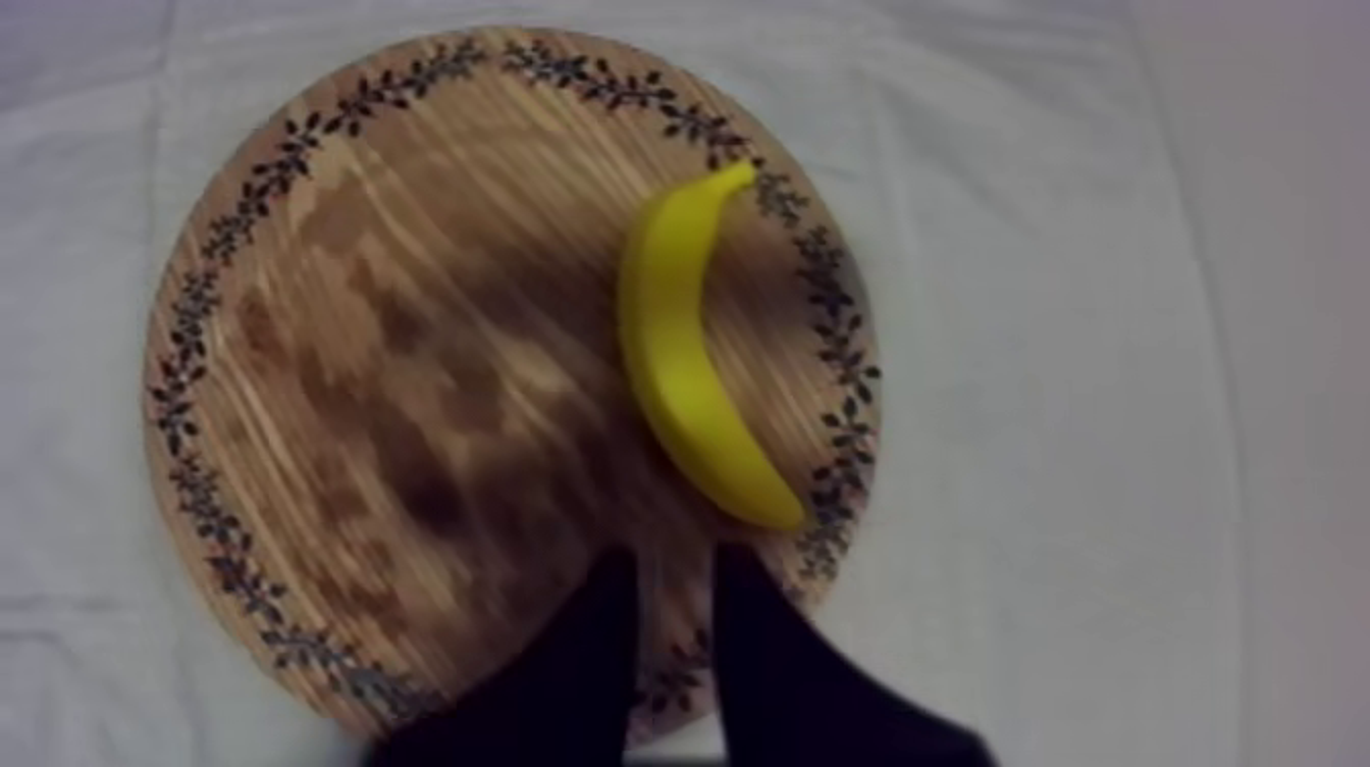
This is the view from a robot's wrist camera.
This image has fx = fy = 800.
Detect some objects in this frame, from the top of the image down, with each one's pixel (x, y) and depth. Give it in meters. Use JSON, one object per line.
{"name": "yellow banana", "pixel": [686, 404], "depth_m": 0.283}
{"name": "round wooden board", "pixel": [392, 421], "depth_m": 0.291}
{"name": "white cloth", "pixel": [1044, 559], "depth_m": 0.343}

